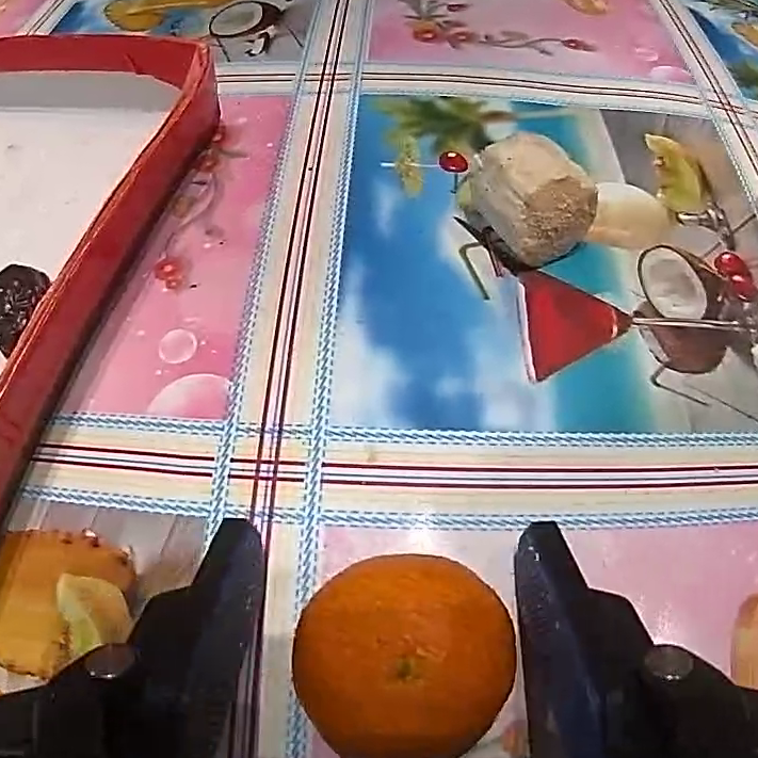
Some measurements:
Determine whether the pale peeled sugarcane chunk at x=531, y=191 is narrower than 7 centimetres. Yes.
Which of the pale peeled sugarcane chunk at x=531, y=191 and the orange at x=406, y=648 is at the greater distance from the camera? The pale peeled sugarcane chunk.
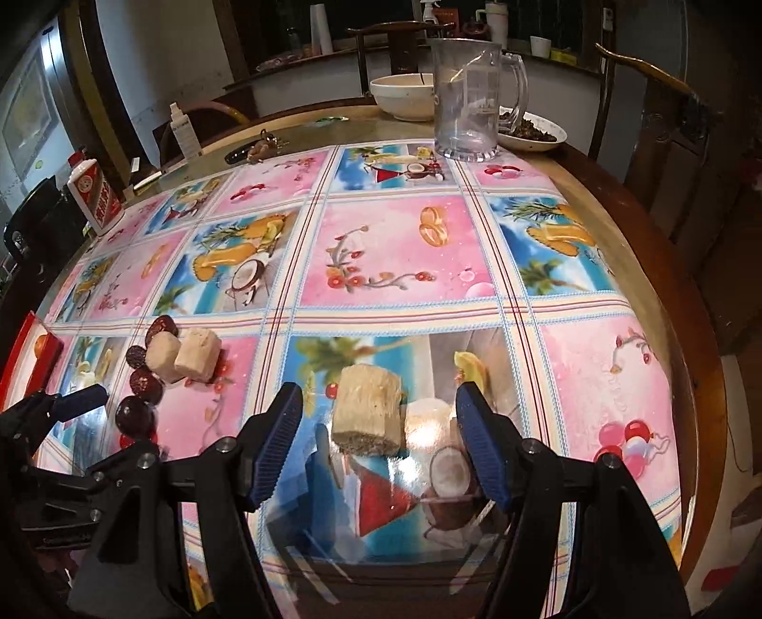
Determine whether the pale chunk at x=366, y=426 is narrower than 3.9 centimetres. Yes.
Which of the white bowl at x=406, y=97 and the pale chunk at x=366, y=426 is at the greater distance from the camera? The white bowl.
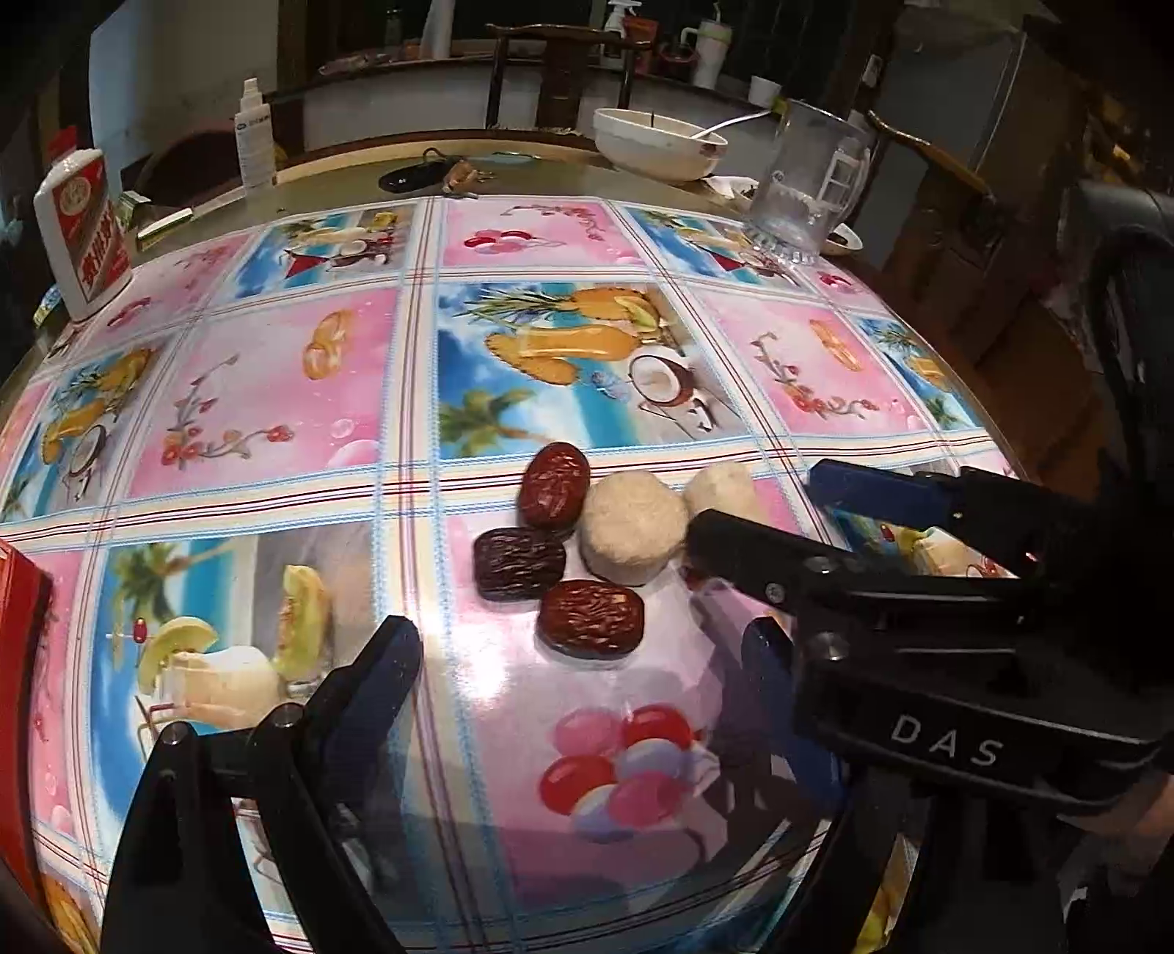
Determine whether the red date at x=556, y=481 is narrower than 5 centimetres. Yes.
